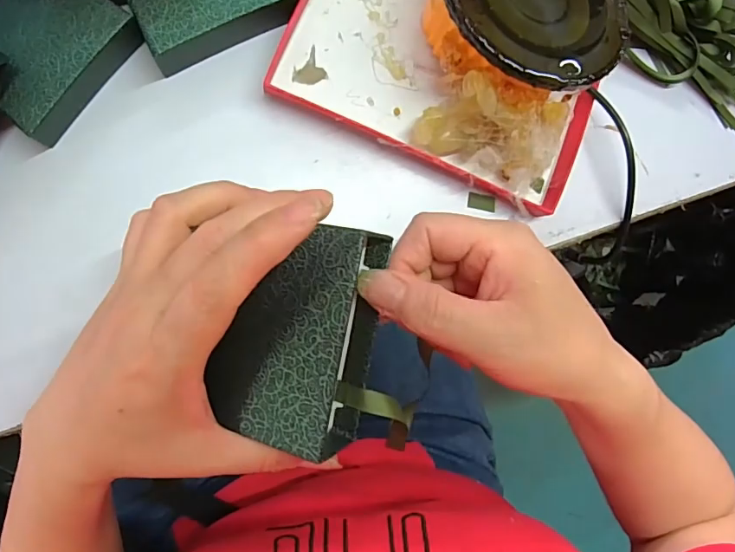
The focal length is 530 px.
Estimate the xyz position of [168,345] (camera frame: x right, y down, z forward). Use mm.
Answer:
(-71, 24, 179)

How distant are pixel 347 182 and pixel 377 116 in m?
0.04

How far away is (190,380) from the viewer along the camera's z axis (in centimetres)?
18.9

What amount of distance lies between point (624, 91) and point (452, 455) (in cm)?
33.1

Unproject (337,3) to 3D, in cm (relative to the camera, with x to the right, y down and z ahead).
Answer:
(-1.7, -17.1, 30.3)

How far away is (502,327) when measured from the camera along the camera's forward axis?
8.42 inches

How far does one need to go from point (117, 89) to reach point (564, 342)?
286 mm

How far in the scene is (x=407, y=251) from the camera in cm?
23.3

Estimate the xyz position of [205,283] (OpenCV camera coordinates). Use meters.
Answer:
(-0.054, 0.002, 0.172)

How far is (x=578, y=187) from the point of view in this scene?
1.125ft

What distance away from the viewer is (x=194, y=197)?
209 mm

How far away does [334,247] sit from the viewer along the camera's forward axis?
0.20 metres

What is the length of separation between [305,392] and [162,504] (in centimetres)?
28.7

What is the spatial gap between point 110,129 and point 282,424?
209 mm

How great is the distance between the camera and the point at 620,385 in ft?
0.74

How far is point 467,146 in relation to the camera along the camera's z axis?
0.31m

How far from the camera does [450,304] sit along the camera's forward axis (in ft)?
0.71
